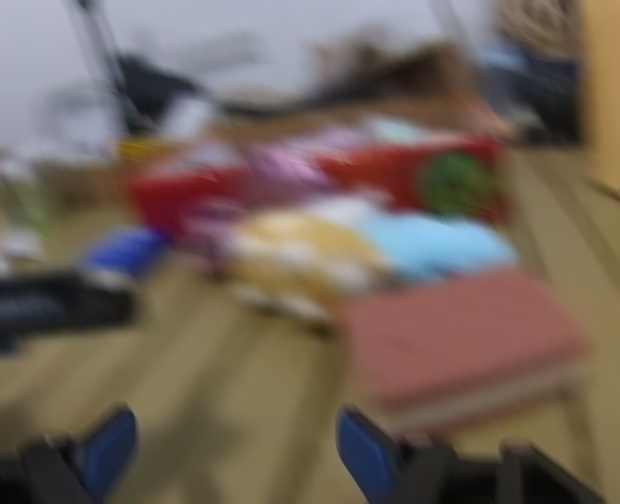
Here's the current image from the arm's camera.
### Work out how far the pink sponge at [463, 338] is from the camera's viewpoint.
Approximately 18.1 centimeters.

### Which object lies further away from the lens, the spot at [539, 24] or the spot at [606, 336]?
The spot at [539, 24] is the more distant one.

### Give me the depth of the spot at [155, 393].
Looks like 22.8 centimeters.

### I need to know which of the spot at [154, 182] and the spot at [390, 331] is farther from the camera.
The spot at [154, 182] is more distant.

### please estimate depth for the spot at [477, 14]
Close to 94.4 centimeters.

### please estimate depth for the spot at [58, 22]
It's 116.2 centimeters away.

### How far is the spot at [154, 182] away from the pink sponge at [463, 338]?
Around 30.5 centimeters.

